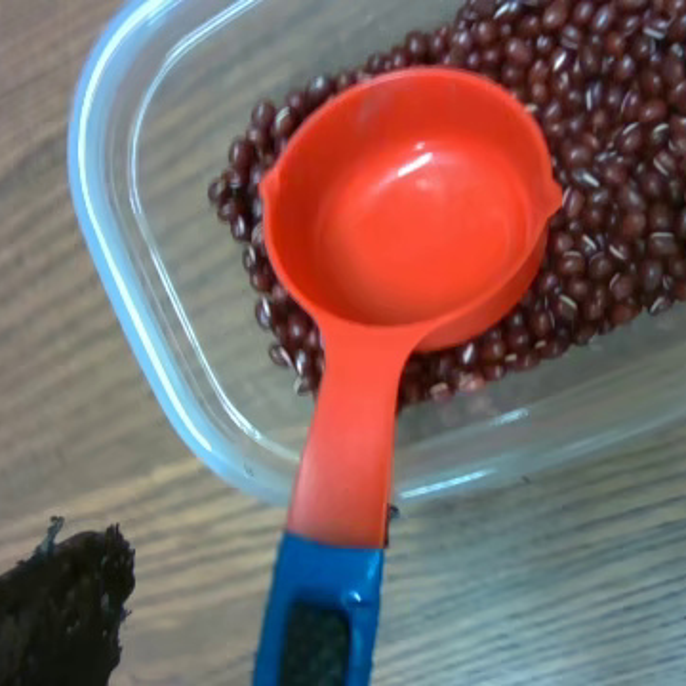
> To line the tool tip up with the container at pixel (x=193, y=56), do you move up or down in the image?
Up
> On which side, left or right, of the fingers is the container?
Left
> Starting from the current fingertip position, how should the arm move in the gripper frame to reach the orange scoop?
Left: 0.6 centimeters; up: 3.8 centimeters; forward: 8.8 centimeters
> How much reach is still needed along the approach axis to get level with the container?
About 14.3 centimeters
> Measure how far the blue grip sits above or below the gripper's centerline in the wrist view.
Down: 1.7 centimeters
> Tell me which way, left or right, the TCP should go for the blue grip.
Left
